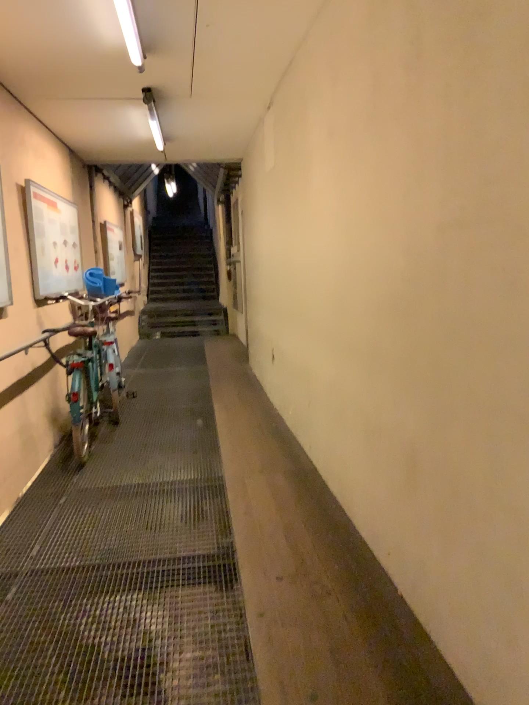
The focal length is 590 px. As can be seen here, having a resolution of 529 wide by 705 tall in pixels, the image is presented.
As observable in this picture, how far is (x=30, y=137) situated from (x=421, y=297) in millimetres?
3735

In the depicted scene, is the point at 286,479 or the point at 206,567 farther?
the point at 286,479

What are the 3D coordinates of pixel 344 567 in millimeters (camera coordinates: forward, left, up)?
(2516, -348, -956)

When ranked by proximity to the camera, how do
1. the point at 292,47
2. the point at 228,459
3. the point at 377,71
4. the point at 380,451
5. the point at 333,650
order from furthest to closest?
1. the point at 228,459
2. the point at 292,47
3. the point at 380,451
4. the point at 377,71
5. the point at 333,650

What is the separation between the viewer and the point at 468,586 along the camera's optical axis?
66.5 inches

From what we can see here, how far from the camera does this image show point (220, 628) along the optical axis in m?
2.13

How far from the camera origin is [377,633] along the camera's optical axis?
207 centimetres

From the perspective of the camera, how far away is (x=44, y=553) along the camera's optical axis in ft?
9.07

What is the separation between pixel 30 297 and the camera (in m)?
4.23

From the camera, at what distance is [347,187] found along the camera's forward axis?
273 cm

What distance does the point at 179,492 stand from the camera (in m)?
3.44

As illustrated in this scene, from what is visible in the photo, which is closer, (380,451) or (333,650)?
(333,650)

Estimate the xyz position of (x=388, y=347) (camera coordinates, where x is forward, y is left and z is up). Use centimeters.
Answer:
(229, -49, -1)

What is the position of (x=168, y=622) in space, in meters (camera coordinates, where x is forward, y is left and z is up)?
(2.18, 0.35, -1.03)

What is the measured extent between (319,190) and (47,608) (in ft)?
7.93

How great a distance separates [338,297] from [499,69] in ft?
5.38

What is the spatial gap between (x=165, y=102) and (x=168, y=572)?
131 inches

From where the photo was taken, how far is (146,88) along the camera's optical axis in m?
3.99

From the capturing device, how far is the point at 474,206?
1.57m

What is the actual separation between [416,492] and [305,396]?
73.0 inches

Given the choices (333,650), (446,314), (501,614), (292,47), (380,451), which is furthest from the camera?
(292,47)

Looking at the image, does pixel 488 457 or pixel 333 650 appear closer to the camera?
pixel 488 457

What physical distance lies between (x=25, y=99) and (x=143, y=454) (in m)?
2.69
